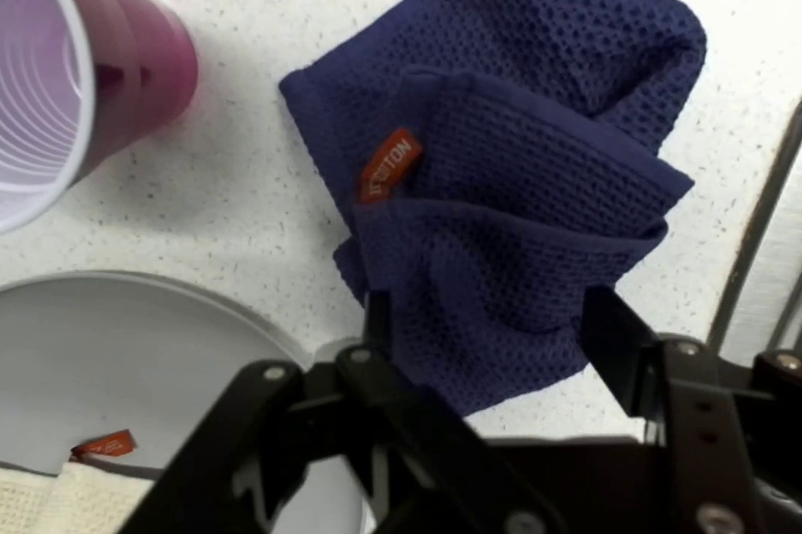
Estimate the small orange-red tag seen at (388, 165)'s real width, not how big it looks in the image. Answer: Around 15 millimeters
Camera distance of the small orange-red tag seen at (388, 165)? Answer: Around 204 millimeters
